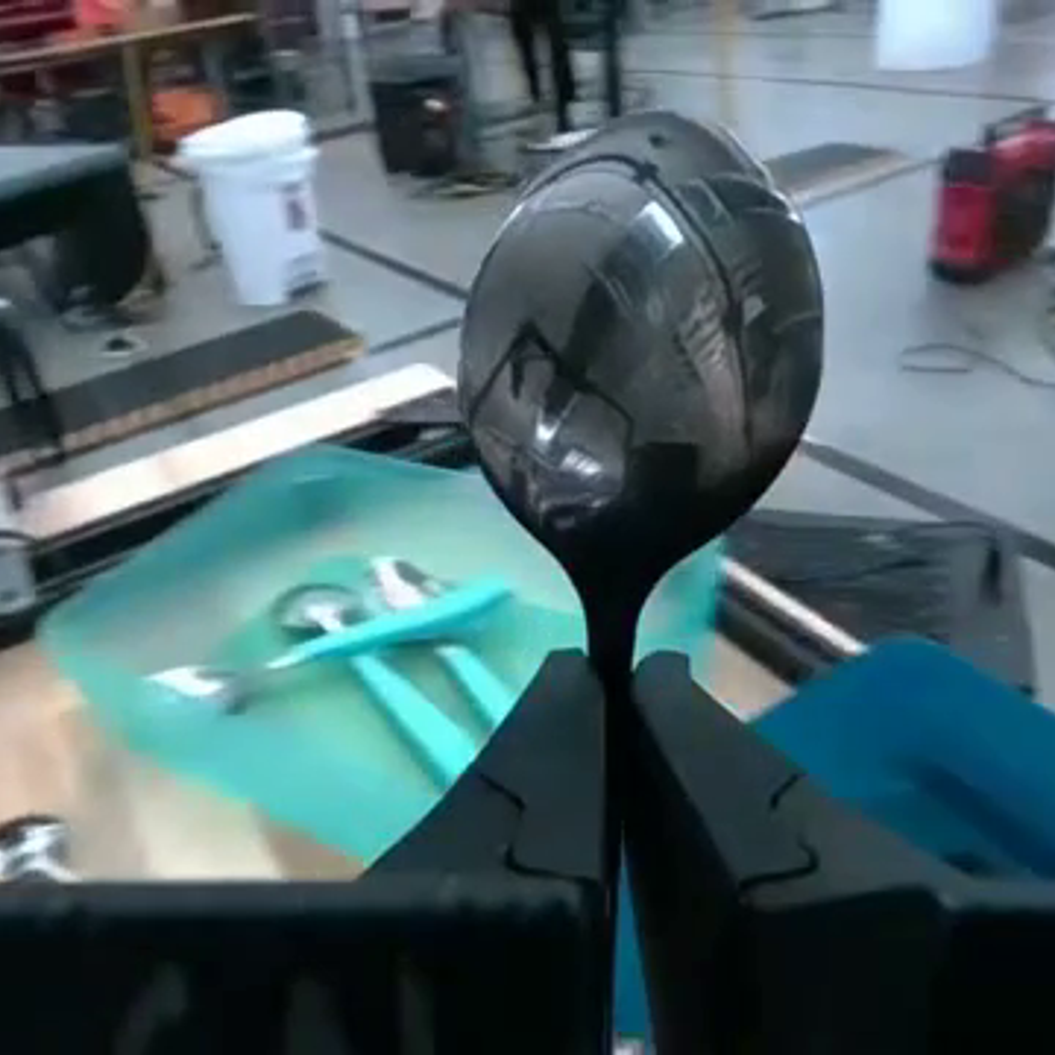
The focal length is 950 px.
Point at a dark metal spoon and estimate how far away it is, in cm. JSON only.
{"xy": [643, 309], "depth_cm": 9.5}
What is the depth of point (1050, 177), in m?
2.94
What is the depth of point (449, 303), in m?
3.41
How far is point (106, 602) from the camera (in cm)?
44.4
